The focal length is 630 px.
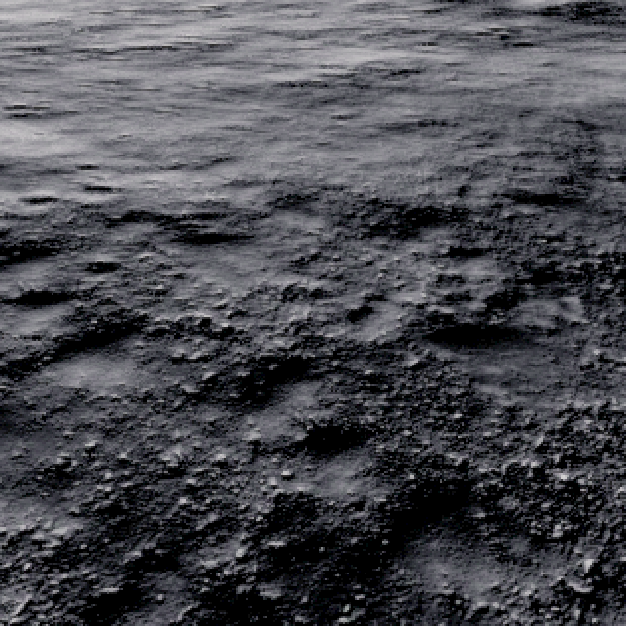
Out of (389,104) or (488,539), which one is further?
(389,104)

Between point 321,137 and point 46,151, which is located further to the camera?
point 321,137

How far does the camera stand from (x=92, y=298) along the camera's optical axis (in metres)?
8.41

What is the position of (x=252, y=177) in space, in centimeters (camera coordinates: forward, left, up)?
(1141, 108, 250)

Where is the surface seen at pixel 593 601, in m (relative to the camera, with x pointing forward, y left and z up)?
(5.65, -2.37, -2.36)

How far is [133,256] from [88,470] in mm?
3574

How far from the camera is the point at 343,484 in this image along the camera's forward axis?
6443 mm

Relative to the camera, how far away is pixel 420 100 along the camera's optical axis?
14705mm

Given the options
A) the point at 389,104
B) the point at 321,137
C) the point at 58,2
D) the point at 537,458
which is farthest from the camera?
the point at 58,2

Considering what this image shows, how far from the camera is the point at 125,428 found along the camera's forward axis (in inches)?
268

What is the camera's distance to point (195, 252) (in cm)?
935

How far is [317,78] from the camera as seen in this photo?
1599 centimetres

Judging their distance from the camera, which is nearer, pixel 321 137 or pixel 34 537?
pixel 34 537

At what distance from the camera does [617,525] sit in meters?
6.15

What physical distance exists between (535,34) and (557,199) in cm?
1175

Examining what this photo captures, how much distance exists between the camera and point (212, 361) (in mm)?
7535

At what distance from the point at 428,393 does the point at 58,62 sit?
48.0ft

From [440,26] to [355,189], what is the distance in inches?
499

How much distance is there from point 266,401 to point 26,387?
2473 mm

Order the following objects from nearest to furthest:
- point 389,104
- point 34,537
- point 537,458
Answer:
point 34,537, point 537,458, point 389,104

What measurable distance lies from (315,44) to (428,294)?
13.1m

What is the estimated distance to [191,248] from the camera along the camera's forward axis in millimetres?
9434

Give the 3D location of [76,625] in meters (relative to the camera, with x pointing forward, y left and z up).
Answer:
(5.46, 1.73, -2.25)
